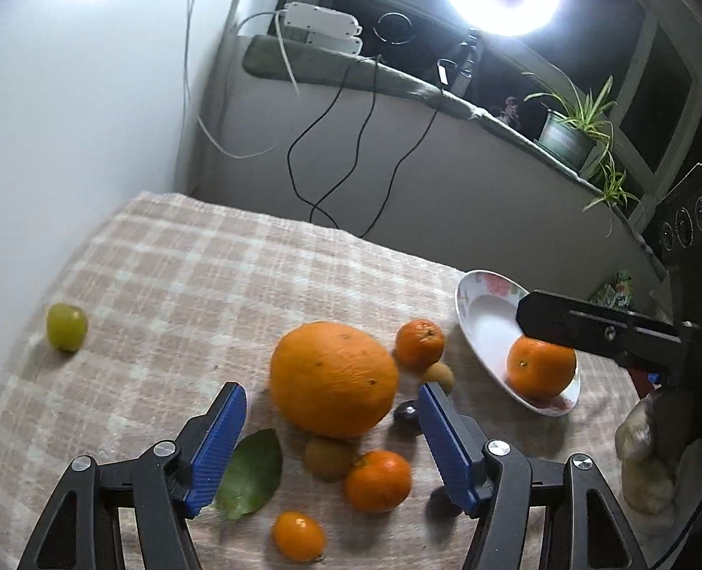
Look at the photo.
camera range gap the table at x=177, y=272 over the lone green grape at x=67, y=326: 90 millimeters
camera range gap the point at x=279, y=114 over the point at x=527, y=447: 264 millimeters
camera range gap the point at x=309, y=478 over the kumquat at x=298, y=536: 40 millimeters
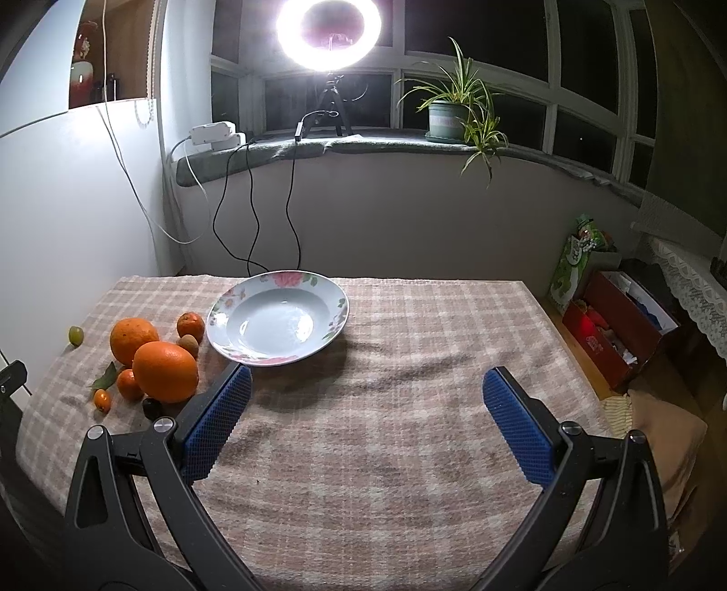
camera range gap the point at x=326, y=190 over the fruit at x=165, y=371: 426 millimeters
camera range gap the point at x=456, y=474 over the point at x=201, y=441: 123 millimeters
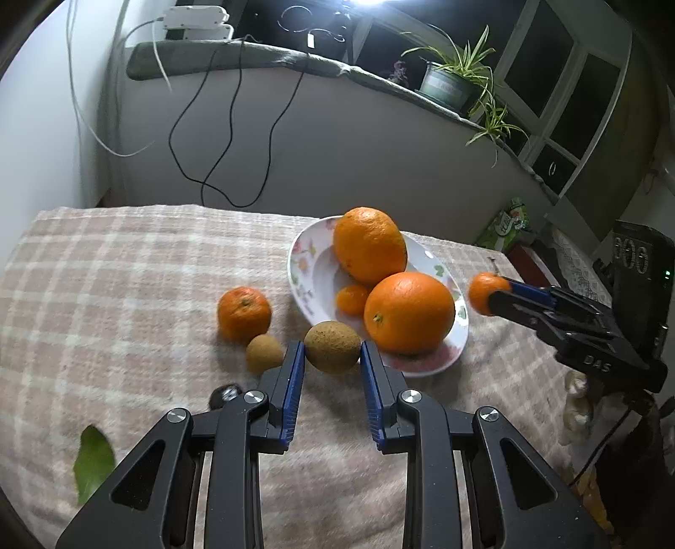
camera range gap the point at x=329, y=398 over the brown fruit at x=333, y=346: 58 millimeters
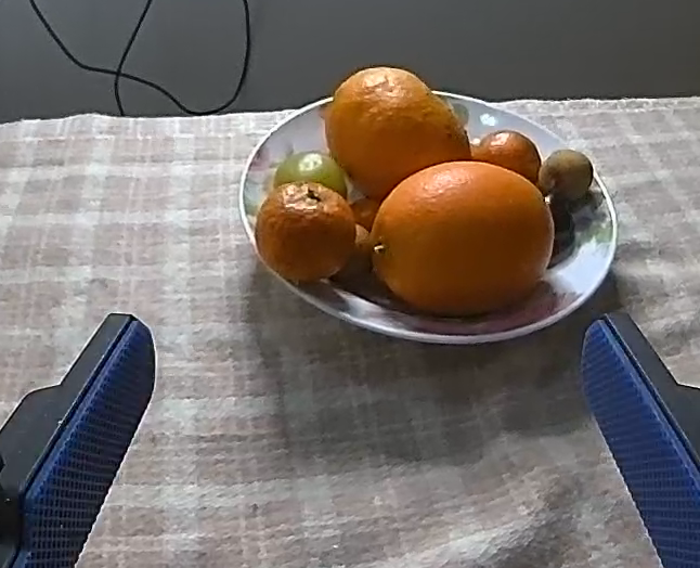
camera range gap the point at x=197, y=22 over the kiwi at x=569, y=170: 309 millimeters
